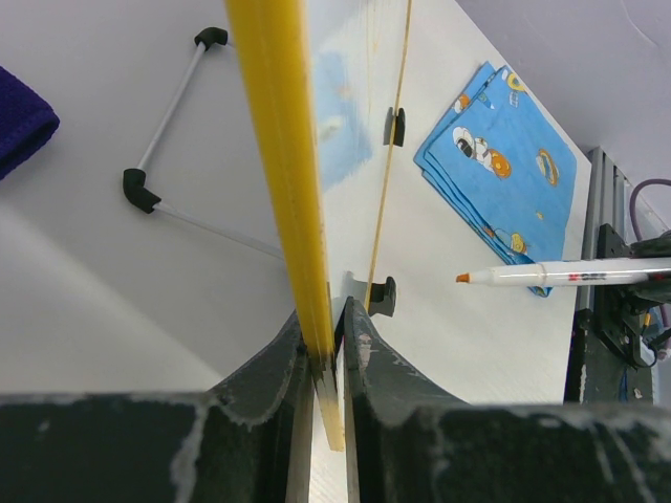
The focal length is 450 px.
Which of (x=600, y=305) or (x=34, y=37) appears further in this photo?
(x=600, y=305)

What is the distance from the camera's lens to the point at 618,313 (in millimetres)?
495

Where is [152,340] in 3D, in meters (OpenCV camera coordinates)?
(-0.087, 0.042, 0.215)

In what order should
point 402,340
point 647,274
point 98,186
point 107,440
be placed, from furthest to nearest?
point 402,340 → point 98,186 → point 647,274 → point 107,440

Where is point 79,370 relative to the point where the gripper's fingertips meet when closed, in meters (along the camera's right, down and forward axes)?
(-0.107, 0.032, 0.043)

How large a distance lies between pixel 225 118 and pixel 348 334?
0.229 m

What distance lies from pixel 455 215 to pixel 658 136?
1.658ft

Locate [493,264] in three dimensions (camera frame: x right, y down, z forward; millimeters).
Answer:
(143, 12, 410)

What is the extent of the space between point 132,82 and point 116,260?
0.116 m

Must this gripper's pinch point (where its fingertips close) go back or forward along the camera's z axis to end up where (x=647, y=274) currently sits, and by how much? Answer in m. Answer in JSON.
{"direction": "forward", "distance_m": 0.020}

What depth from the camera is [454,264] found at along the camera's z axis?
37.7 centimetres

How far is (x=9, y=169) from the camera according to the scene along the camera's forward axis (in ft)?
0.672

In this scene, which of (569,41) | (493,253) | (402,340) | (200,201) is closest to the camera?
(200,201)

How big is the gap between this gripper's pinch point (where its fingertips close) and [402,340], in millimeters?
171

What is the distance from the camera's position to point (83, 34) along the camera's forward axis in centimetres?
26.2

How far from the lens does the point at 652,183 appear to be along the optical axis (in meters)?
0.733

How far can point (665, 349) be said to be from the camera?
21.23 inches

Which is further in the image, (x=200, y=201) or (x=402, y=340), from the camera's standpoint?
(x=402, y=340)

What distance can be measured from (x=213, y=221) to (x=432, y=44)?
394mm

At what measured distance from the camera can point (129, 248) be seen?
0.226 metres

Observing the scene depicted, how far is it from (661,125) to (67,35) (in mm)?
780

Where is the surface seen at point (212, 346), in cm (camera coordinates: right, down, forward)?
(-6.3, 4.8, 23.0)

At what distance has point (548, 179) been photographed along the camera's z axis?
1.742 ft

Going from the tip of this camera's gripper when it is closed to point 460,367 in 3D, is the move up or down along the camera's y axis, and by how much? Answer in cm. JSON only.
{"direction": "down", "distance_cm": 6.5}

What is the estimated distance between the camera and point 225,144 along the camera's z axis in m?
0.290

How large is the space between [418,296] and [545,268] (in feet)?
0.542

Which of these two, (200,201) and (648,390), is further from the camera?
(648,390)
